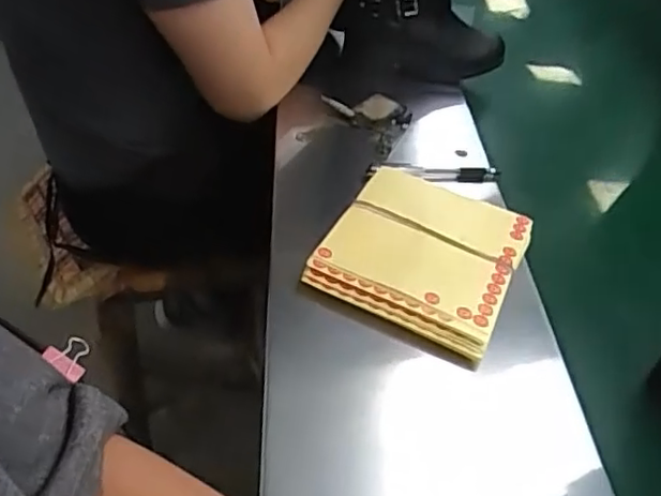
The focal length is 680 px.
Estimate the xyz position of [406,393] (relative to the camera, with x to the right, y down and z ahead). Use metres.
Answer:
(0.122, 0.237, 1.109)

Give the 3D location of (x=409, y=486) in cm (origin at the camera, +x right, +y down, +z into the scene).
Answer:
(12.6, 38.4, 109.8)

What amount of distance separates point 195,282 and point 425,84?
41.7 cm

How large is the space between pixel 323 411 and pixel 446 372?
22.3 centimetres

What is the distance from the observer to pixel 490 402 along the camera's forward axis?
1064 mm

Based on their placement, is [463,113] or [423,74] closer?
[423,74]

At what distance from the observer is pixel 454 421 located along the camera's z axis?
1081 mm

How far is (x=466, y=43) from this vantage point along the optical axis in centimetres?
89.8

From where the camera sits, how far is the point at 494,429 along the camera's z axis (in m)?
1.05

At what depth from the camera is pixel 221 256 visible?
86.3 cm

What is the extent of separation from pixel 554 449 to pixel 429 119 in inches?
20.58

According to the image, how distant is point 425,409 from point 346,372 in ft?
0.48

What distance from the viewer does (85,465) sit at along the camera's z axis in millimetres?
318

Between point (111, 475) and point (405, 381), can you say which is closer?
point (111, 475)

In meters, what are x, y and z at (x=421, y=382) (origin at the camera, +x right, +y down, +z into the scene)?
(0.144, 0.216, 1.092)

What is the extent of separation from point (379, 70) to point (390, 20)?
0.08 meters

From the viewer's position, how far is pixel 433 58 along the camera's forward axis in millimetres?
907

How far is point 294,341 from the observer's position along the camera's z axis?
116.7cm

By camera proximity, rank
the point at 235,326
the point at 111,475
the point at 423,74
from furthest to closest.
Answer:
1. the point at 235,326
2. the point at 423,74
3. the point at 111,475

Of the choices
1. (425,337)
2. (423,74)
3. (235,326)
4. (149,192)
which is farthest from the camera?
(235,326)

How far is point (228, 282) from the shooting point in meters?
0.92

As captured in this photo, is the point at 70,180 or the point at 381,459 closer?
the point at 70,180

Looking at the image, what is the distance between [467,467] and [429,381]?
0.14 meters
